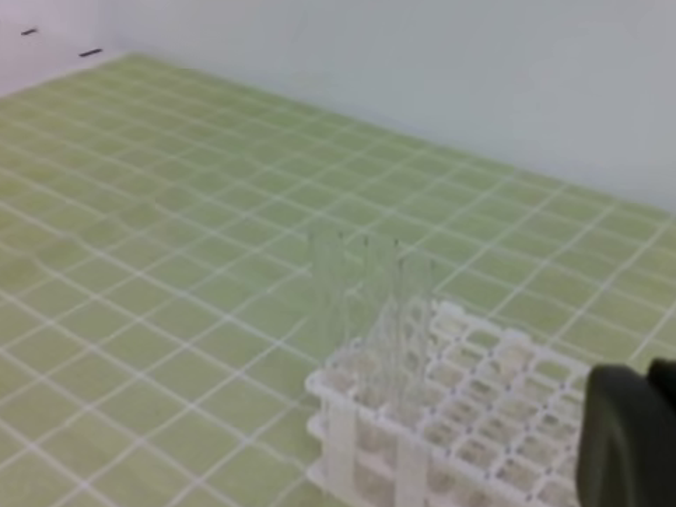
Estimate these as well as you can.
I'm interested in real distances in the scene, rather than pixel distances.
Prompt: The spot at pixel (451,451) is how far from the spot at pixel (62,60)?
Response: Approximately 35.3 inches.

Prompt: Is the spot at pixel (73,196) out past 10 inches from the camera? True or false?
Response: True.

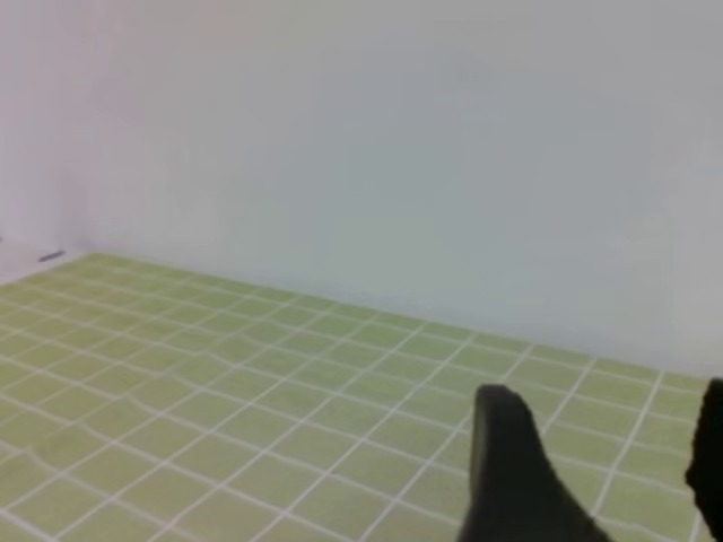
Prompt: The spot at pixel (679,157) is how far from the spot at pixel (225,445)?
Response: Approximately 13.8 inches.

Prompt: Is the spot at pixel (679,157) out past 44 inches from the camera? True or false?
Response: False.

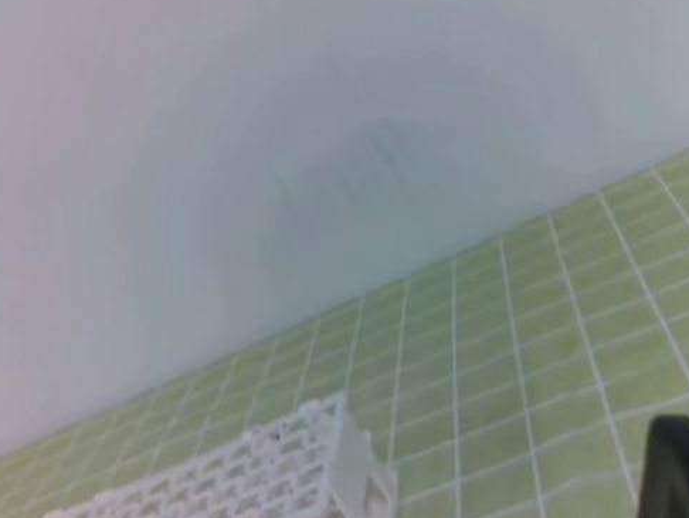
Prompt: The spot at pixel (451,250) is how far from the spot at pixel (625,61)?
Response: Approximately 8.6 inches.

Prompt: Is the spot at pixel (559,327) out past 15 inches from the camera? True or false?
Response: True.

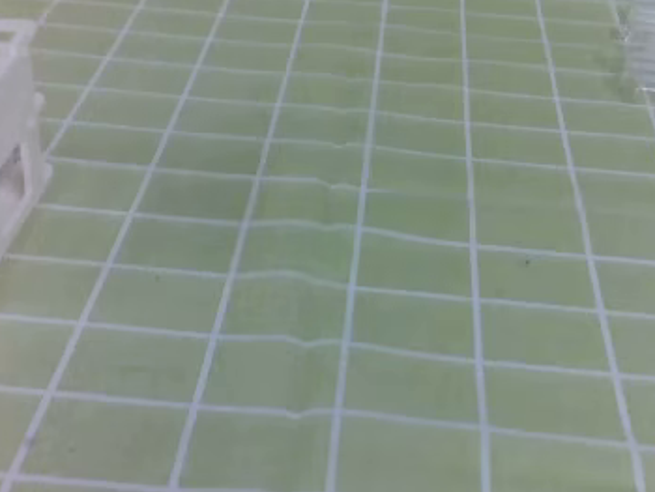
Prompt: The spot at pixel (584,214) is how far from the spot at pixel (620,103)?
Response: Approximately 4.9 inches.

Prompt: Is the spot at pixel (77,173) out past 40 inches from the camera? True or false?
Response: False.

